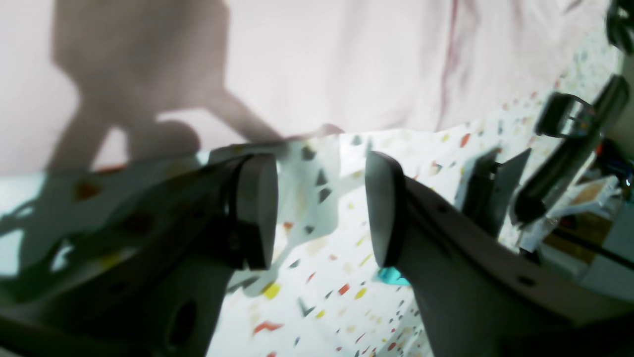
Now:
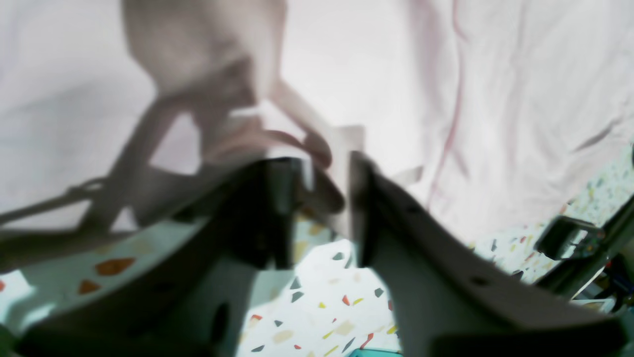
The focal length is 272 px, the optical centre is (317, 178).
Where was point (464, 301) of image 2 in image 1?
on the gripper
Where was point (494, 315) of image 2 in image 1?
on the gripper
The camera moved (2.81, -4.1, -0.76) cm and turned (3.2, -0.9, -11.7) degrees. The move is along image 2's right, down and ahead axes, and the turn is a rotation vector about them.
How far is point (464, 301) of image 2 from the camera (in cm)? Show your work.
Match in image 1: it moves with the camera, so can't triangulate
Estimated depth ≈ 5.2 cm
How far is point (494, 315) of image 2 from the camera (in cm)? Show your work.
Match in image 1: it moves with the camera, so can't triangulate
Estimated depth ≈ 4.8 cm
